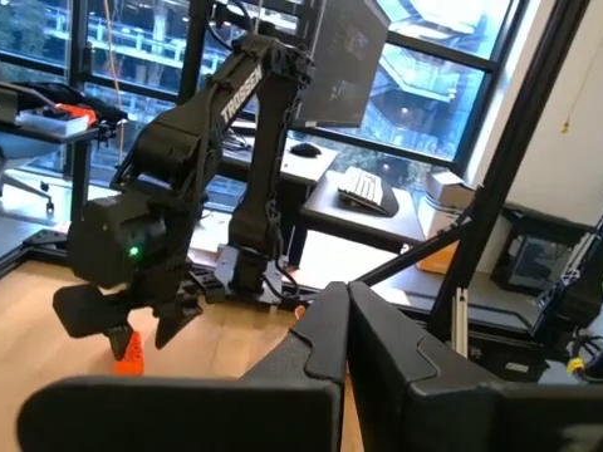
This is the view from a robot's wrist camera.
The surface at <253, 224> sits 67.2 cm from the camera.
The camera sees the surface at <523, 26> at a depth of 309.9 cm.
The range from the camera to the surface at <333, 96> is 114.2 cm.
The vector from the surface at <215, 99> to the surface at <439, 55> has a length of 339.9 cm.
Of the surface at <215, 99> and the surface at <74, 192>, the lower depth value goes to the surface at <215, 99>.
Comparing the surface at <273, 258> with the surface at <439, 55>, the nearer to the camera is the surface at <273, 258>.
